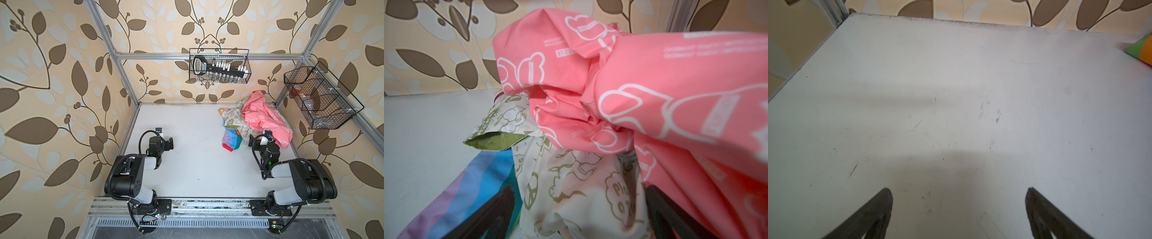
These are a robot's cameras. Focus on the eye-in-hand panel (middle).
Q1. How far should the hand move laterally to line up with the pink white-printed cloth at (643,82) (millimetres)? A rough figure will do. Say it as you would aloud.
A1. Right thirty-four millimetres.

Q2. If we only count the gripper's forward direction, how far is the pink white-printed cloth at (643,82) from the fingertips (millimetres)? A rough figure will do. Say it as you would aloud.
A2. Six millimetres.

Q3. Tell me the sideways distance I'd have to cover to line up with the rainbow-striped cloth at (471,186). Give it in millimetres. A rough figure will do. Say it as you would aloud.
A3. Left one hundred fifty-two millimetres.

Q4. The rainbow-striped cloth at (471,186): still ahead of the fingertips after they advance 170 millimetres in the direction they face?
A4. No.

